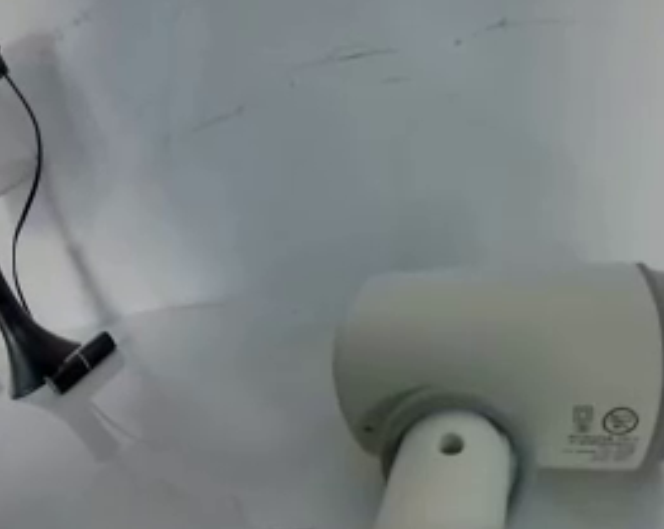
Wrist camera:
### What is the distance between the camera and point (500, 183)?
11.4 in

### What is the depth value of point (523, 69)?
10.1 in

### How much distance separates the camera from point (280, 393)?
10.0 in

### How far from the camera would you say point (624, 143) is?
9.6 in

